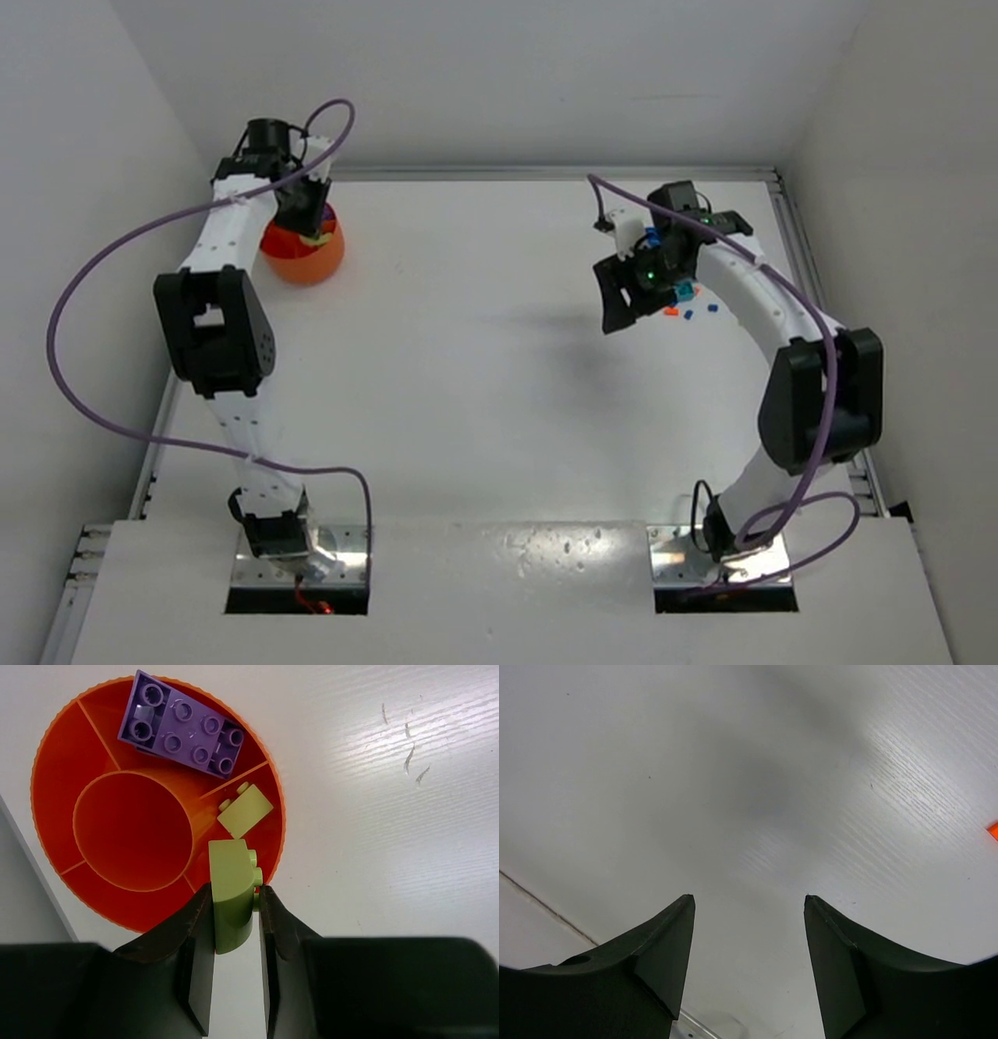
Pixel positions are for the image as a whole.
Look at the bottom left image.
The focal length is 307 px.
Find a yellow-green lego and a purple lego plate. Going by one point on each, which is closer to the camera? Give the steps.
Yellow-green lego: at (246, 811), depth ≈ 18.4 cm
Purple lego plate: at (183, 726), depth ≈ 14.9 cm
Comparison: 14.9 < 18.4
Closer: purple lego plate
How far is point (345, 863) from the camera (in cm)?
26.4
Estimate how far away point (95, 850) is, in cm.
16.3
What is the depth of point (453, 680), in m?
0.213
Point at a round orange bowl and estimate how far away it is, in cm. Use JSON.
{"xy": [132, 832], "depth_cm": 19.8}
